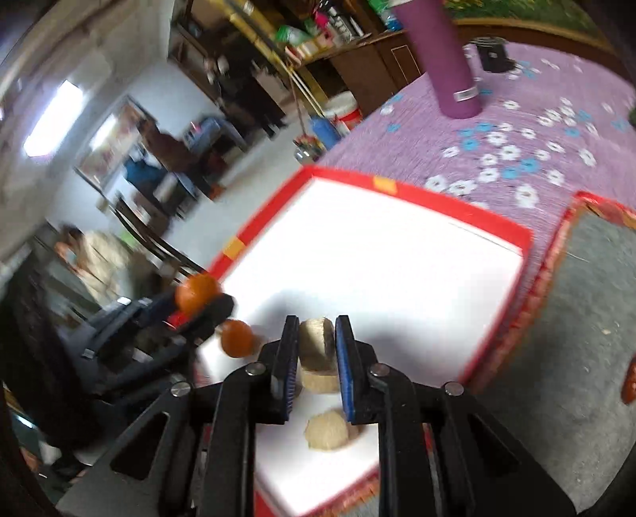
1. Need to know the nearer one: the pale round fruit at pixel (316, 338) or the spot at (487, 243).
The pale round fruit at pixel (316, 338) is nearer the lens.
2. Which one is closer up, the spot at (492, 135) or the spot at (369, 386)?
The spot at (369, 386) is closer.
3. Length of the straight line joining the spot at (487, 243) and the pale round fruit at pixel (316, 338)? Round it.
Looks like 13 cm.
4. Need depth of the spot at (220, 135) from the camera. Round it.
302 cm, roughly.
